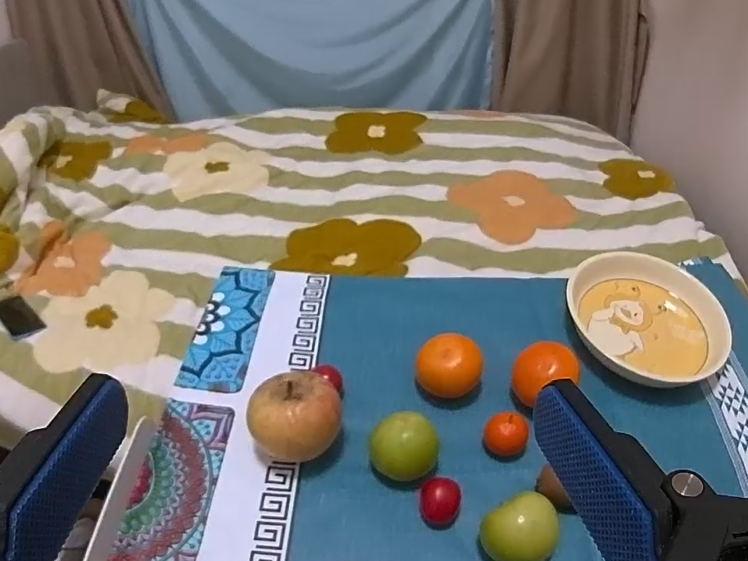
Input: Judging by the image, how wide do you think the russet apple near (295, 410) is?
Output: approx. 0.070 m
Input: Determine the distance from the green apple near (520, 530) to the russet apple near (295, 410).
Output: approx. 0.179 m
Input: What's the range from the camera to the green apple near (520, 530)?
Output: approx. 0.250 m
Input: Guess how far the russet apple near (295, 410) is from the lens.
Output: approx. 0.330 m
